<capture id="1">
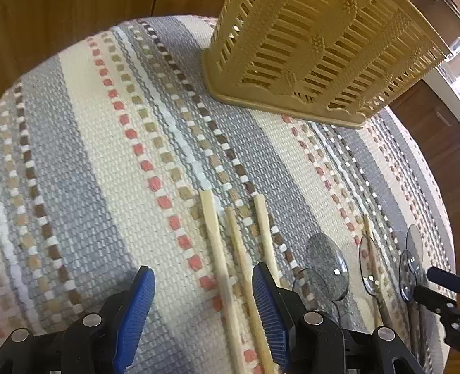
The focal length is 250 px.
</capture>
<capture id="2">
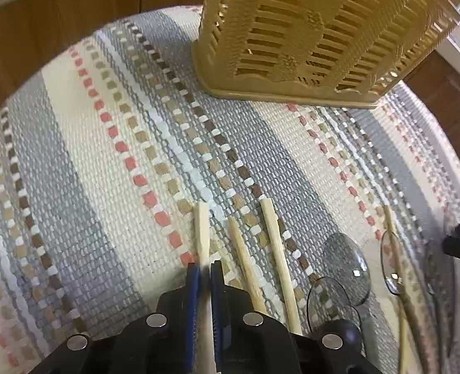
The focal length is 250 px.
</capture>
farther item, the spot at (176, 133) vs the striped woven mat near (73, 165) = the spot at (176, 133)
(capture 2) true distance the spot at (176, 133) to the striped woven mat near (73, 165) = 6.7 centimeters
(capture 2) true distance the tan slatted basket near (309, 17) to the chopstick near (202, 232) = 13.7 centimeters
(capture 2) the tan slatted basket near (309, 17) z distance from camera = 11.6 centimeters
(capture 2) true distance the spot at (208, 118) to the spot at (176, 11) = 14.6 centimeters
